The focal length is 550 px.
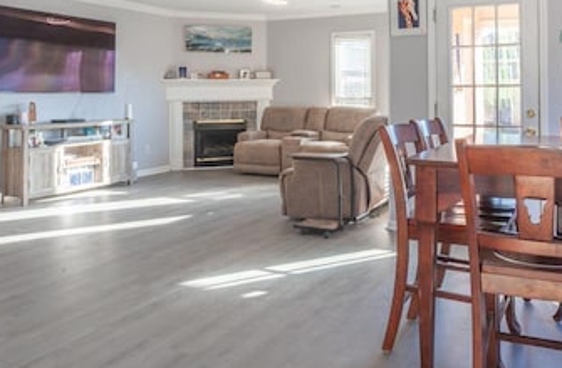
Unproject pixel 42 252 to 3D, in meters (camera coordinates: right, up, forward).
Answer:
(-1.66, -0.47, 4.12)

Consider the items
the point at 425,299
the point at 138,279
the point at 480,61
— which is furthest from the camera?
the point at 480,61

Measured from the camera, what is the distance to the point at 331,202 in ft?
14.8

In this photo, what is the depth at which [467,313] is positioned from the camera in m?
2.76

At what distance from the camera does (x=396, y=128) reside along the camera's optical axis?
2.56 m

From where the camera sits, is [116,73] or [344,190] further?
[116,73]

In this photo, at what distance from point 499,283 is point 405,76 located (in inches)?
122

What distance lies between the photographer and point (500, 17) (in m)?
3.98

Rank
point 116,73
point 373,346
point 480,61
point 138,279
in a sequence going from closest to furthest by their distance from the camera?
1. point 373,346
2. point 138,279
3. point 480,61
4. point 116,73

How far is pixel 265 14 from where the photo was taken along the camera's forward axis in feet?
28.4

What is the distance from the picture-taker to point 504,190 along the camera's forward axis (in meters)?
1.90

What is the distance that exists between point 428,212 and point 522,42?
8.55ft

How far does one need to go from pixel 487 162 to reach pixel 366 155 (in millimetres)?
3008

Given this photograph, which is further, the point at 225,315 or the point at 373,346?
the point at 225,315

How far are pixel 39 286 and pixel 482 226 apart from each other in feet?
8.35

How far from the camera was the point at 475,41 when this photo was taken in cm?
412

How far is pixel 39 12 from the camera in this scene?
6.32m

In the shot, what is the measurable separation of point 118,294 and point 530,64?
3244 millimetres

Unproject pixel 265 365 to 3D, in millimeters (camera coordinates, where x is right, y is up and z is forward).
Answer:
(-51, -732, 2301)

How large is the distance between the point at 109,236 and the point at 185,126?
165 inches

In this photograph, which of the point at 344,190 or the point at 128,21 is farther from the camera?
the point at 128,21

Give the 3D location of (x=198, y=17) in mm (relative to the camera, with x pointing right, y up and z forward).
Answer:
(-1249, 2589, 8516)

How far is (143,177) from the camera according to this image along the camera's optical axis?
25.8ft
